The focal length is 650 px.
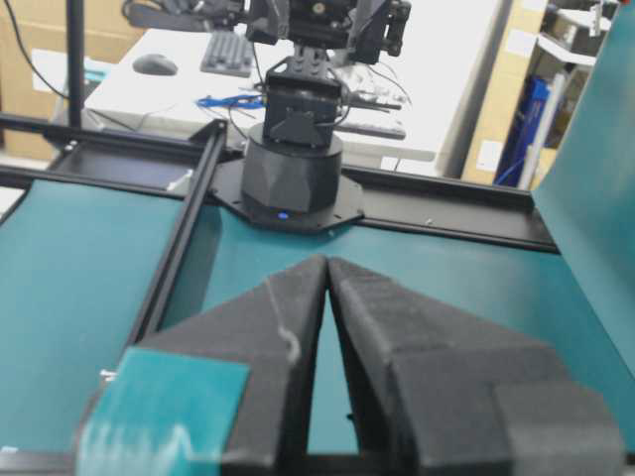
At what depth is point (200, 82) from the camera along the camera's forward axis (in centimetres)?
125.1

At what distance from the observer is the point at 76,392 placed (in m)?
0.510

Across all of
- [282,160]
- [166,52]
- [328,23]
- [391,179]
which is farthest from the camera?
[166,52]

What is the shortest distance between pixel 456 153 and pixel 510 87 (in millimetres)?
294

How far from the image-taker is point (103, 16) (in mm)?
2234

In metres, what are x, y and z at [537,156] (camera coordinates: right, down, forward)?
(0.813, -0.334, 2.351)

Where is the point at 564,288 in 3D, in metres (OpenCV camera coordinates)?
(0.310, 0.050, 0.801)

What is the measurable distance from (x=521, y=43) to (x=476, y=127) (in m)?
0.315

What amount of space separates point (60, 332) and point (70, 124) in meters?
0.507

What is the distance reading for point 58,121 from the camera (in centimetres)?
99.8

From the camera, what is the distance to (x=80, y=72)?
941 millimetres

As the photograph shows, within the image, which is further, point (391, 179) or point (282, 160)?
point (391, 179)

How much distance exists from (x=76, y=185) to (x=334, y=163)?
320mm

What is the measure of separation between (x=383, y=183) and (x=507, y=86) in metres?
1.458

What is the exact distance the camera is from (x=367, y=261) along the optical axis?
2.545ft

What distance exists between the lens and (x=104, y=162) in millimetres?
893

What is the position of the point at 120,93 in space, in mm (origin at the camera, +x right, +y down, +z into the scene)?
(-342, -273, 1141)

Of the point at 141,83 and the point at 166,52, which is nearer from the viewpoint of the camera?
the point at 141,83

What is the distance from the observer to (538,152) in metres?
2.341

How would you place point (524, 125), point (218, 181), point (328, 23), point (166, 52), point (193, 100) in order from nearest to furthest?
point (328, 23)
point (218, 181)
point (193, 100)
point (166, 52)
point (524, 125)

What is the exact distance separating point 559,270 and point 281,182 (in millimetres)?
379

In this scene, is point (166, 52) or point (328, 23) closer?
point (328, 23)

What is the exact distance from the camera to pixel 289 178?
800 millimetres
